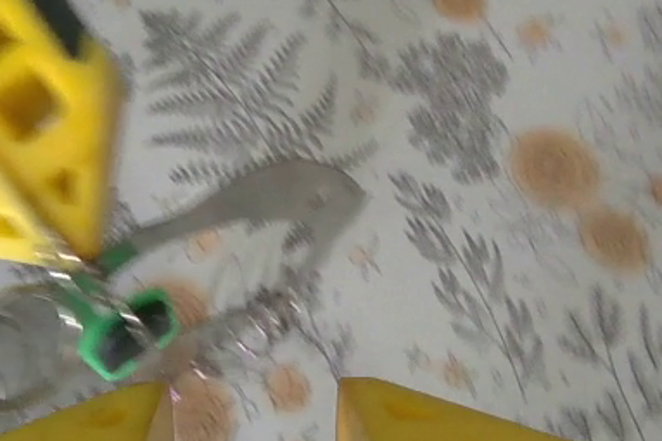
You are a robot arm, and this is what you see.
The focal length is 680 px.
How far apart are the jaw tips and the flat silver key at (260, 204)? Tell me briefly.
8.7 inches, roughly.
